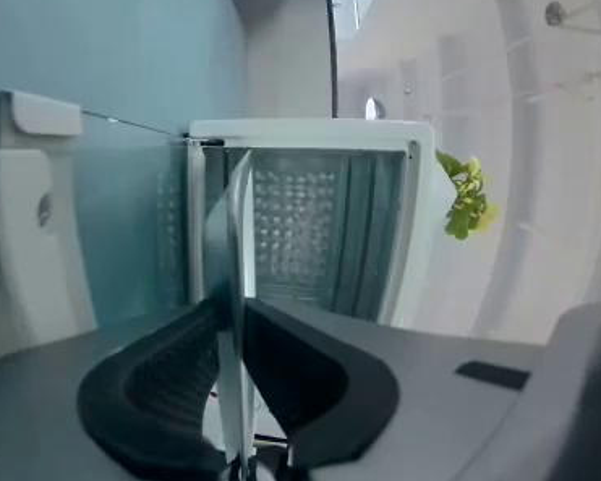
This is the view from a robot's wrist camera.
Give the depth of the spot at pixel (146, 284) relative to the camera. Its depth is about 7.5 inches.
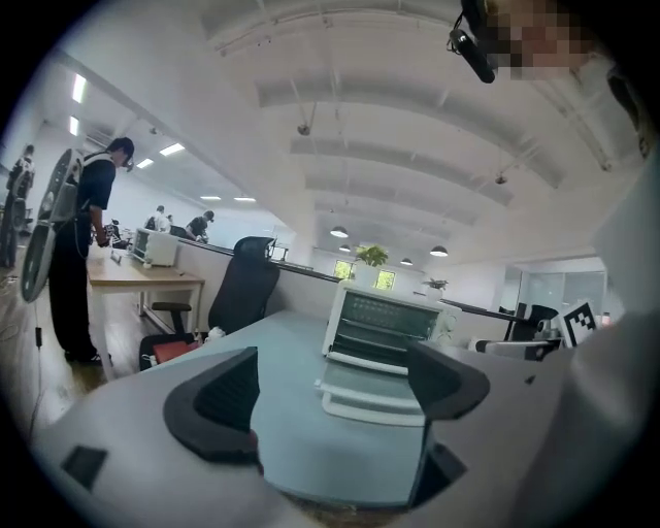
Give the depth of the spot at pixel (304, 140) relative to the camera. Its depth is about 108.1 inches.
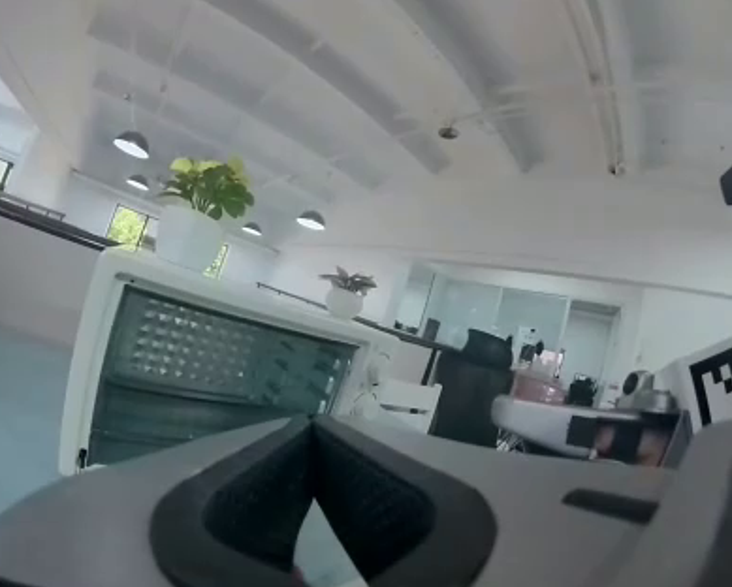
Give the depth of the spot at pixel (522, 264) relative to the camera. Its depth is about 133.0 inches.
